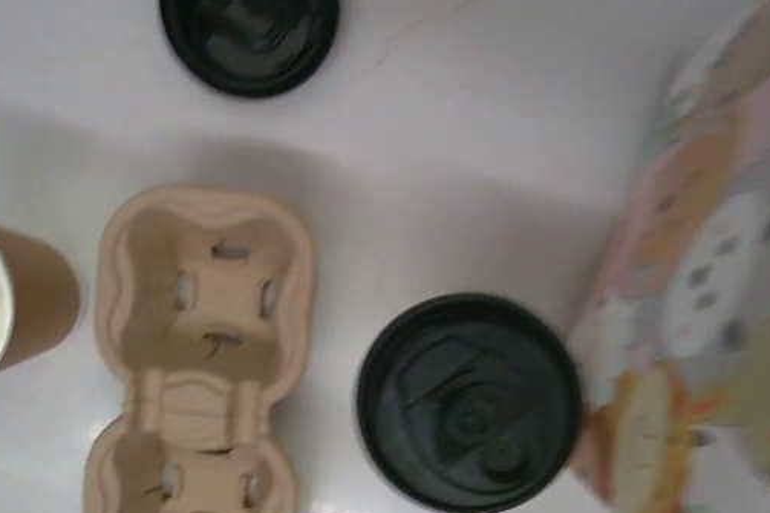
The brown pulp tray is how far from the camera? Roughly is fine. Tell me briefly. Answer: The brown pulp tray sits about 13 inches away.
Find the distance between the black lid near [469, 388] and the camera. Roughly is fine. Tell me briefly. Answer: The depth is 9 inches.
Could you tell me the width of the black lid near [469, 388]? Roughly is fine. Tell me briefly. Answer: Close to 3 inches.
